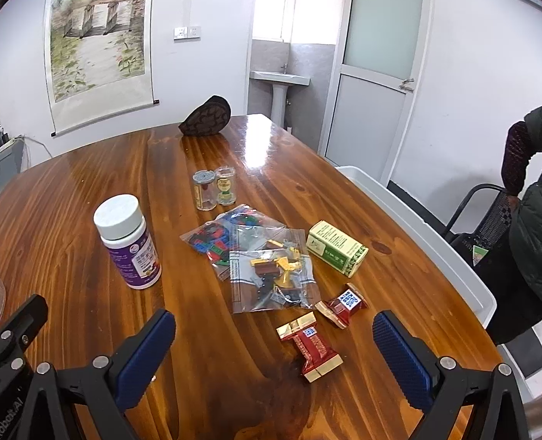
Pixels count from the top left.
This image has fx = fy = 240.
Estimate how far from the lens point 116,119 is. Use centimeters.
120.8 cm
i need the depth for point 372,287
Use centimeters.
25.9 cm
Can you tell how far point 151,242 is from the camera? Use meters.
0.222 m
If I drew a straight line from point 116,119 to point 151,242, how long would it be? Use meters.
1.492 m
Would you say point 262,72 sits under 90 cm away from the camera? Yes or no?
No
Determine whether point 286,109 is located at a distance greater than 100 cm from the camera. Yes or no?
Yes
